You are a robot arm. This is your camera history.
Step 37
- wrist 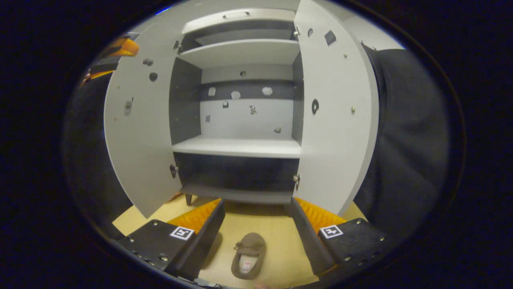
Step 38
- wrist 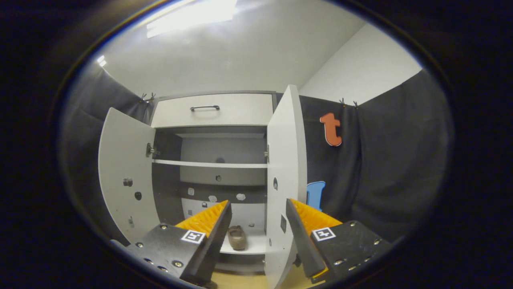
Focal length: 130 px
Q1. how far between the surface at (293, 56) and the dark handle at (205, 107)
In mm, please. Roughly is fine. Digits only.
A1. 1540

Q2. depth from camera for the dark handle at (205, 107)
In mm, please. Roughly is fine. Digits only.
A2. 428

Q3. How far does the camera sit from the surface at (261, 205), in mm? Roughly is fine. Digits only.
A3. 656

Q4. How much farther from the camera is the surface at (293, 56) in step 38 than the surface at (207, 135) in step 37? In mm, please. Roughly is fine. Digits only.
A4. 544

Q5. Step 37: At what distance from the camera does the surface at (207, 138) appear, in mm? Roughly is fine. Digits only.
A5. 597

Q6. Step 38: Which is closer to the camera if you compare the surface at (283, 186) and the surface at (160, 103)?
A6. surface at (283, 186)

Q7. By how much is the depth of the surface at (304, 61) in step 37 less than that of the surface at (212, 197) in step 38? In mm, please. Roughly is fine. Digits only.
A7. 350

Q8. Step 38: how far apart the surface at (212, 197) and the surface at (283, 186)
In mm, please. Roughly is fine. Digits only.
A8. 567

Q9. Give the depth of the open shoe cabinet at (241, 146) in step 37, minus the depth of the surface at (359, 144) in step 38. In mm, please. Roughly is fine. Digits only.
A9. -290

